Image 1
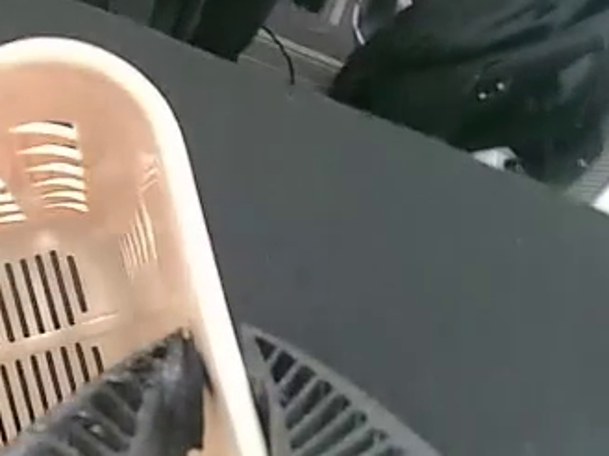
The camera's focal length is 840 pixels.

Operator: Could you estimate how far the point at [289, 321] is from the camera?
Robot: Around 34.9 cm.
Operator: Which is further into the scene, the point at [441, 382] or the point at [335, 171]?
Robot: The point at [335, 171].
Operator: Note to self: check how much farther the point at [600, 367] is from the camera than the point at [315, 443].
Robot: Around 28.4 cm.
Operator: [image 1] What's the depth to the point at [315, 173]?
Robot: Around 41.2 cm.
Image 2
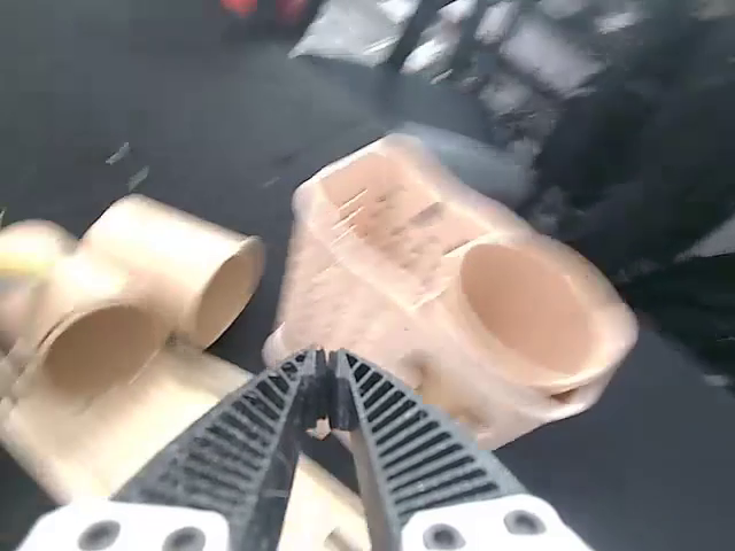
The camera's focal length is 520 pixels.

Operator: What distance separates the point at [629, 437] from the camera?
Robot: Around 39.1 cm.
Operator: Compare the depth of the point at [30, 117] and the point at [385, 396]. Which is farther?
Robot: The point at [30, 117].
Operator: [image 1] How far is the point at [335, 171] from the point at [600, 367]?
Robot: Around 15.2 cm.
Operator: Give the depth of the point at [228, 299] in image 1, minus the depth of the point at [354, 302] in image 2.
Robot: 7.7 cm.
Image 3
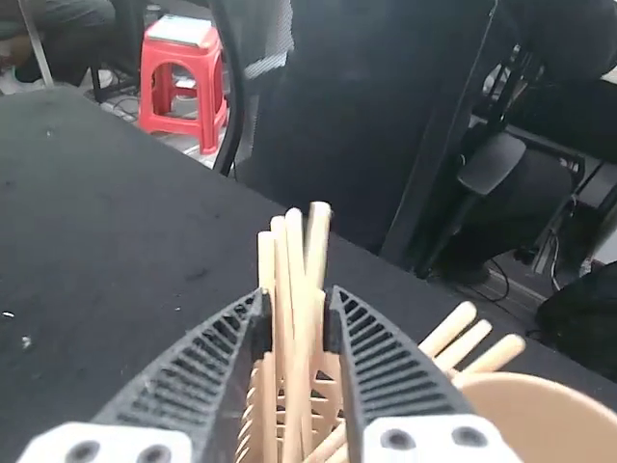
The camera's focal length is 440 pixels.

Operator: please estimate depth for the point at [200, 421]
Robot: Around 8.2 cm.
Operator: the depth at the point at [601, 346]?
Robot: Around 106.6 cm.
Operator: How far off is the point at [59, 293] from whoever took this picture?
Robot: Around 32.9 cm.
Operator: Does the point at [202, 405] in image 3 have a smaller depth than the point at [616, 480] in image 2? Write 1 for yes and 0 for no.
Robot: 1
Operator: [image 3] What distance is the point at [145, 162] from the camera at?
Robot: Around 45.5 cm.
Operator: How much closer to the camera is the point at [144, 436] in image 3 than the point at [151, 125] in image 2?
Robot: 36.5 cm.
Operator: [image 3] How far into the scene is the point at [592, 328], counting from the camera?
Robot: Around 111.4 cm.
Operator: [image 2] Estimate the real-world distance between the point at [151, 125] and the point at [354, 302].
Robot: Around 27.8 cm.
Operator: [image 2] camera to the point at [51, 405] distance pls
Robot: Around 29.1 cm.
